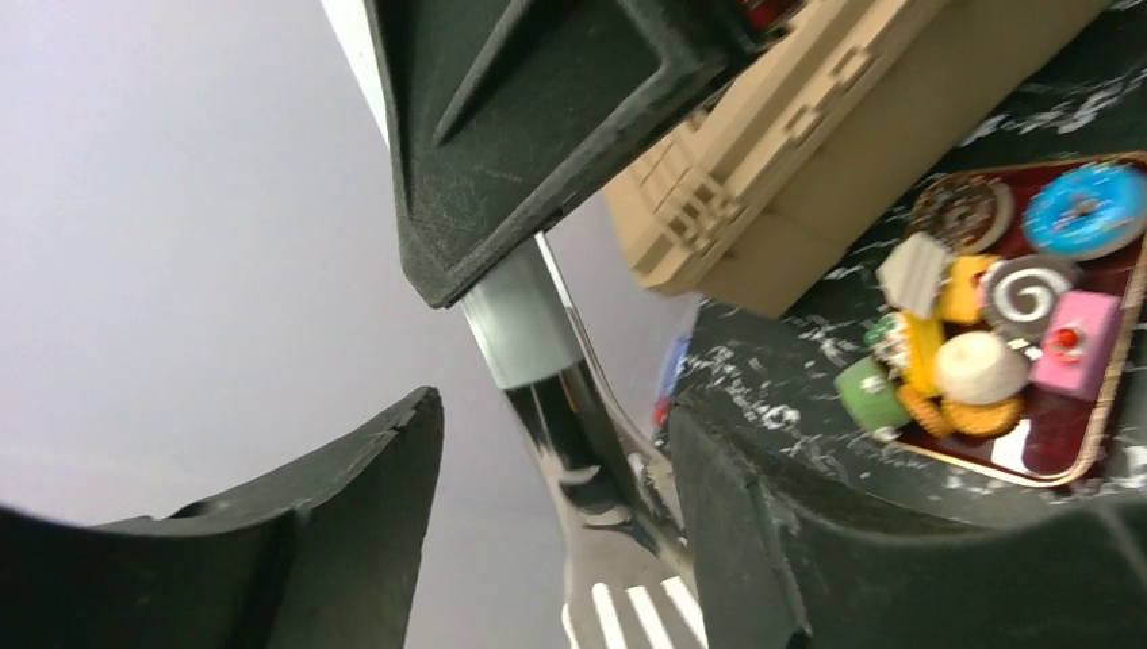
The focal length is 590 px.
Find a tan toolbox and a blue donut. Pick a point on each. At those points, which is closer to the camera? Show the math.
Tan toolbox: pixel (751, 196), depth ~ 48.5 cm
Blue donut: pixel (1085, 217), depth ~ 40.1 cm
Compare the depths: 40.1 < 48.5
Closer to the camera: blue donut
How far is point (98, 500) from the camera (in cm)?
55.3
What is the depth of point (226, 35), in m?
0.546
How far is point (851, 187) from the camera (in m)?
0.525
